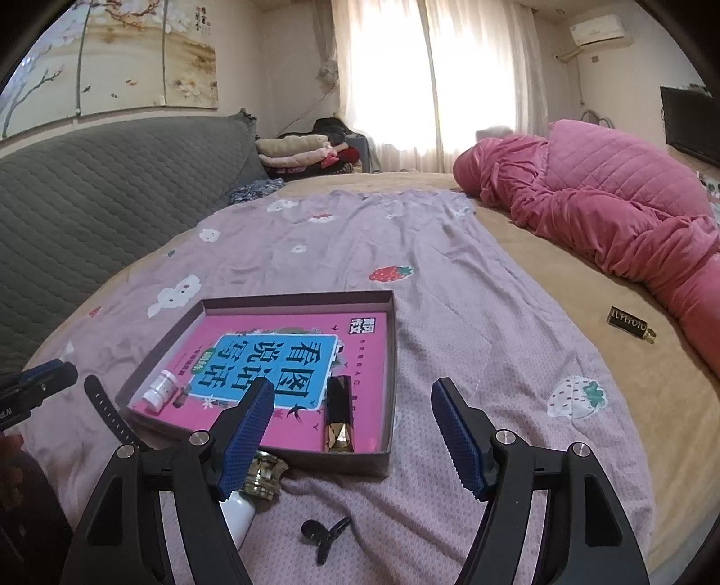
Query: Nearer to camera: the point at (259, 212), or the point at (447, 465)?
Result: point at (447, 465)
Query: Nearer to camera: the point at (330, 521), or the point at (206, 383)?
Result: point at (330, 521)
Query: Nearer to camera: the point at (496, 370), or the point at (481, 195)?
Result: point at (496, 370)
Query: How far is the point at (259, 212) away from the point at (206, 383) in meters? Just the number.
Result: 0.771
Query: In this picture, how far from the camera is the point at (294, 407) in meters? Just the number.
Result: 0.247
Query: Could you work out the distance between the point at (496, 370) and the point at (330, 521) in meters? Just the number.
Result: 0.213
